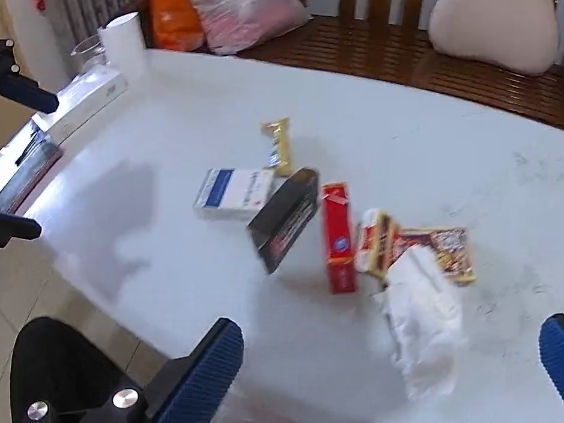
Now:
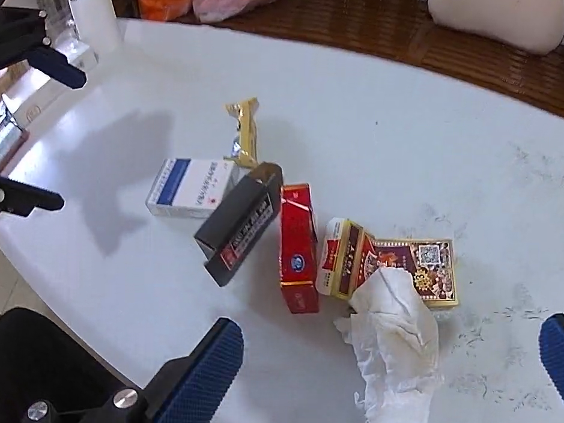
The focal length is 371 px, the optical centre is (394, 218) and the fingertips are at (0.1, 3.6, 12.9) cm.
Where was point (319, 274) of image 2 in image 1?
[358, 255]
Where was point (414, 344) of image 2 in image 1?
[441, 311]
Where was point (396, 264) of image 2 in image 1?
[422, 246]
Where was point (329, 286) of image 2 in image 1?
[367, 264]
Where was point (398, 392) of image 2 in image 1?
[430, 352]
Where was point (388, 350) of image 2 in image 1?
[420, 315]
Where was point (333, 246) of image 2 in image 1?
[369, 231]
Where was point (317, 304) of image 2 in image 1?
[355, 282]
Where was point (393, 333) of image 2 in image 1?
[423, 301]
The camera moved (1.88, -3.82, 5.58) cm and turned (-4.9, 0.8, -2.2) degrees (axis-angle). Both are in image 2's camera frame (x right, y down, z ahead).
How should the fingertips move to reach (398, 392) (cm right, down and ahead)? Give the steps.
In image 1: (430, 352)
Lens distortion: too large to triangulate
Depth ≈ 24.0 cm
Right of the camera ≈ 0.3 cm
Down from the camera ≈ 12.3 cm
From the fingertips = (right, down, depth) - fingertips = (0.3, 12.3, 24.0) - (0.1, 3.6, 12.9) = (0.2, 8.7, 11.1) cm
If I closed now, would that point be between the fingertips? no
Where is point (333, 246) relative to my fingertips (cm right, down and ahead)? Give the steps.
In image 1: (369, 231)
Lens distortion: small
With the camera's turn undone = (369, 231) rotated by (4.9, -0.8, 2.2) degrees = (364, 198)
Parallax in y = 198 - 246 = -48 px
Pixels from centre = 198 - 218 = -20 px
Depth = (focal length · move down - pixels from centre · move ahead) / parallax = (371 · (-3.82) - (-20) · 5.58) / (-48) = (-1417.22 - (-111.6)) / (-48) = -1305.62 / (-48) = 27.2 cm
Right of the camera = (x - centre x) · depth / focal length = (333 - 394) · 27.2 / 371 = -4.5 cm
Down from the camera = (y - centre y) · depth / focal length = (246 - 218) · 27.2 / 371 = 2.1 cm
From the fingertips = (right, down, depth) - fingertips = (-4.5, 2.1, 27.2) - (0.1, 3.6, 12.9) = (-4.6, -1.5, 14.3) cm
If I closed now, would that point be between the fingertips? no
